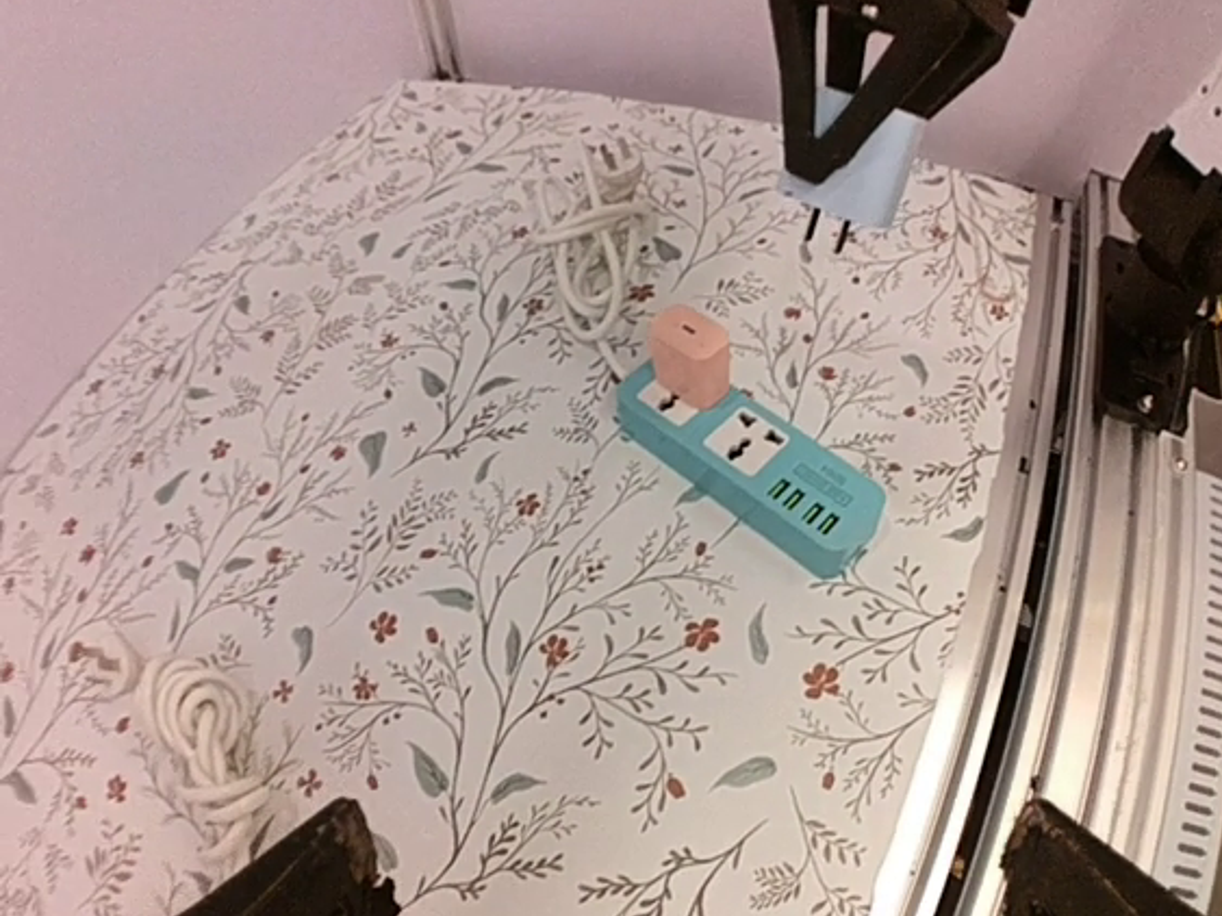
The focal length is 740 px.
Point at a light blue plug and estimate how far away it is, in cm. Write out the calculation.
Pixel: (754, 463)
Edges: (635, 373), (867, 545)
Size in the image = √((867 − 635)² + (545 − 373)²) = 289 px
True size ≈ 16.0 cm
Distance from the camera = focal length × true size / size in the image = 740 × 16.0 / 289 = 41.0 cm
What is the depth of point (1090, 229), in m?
0.538
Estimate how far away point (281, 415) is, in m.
0.452
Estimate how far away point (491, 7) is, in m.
0.704
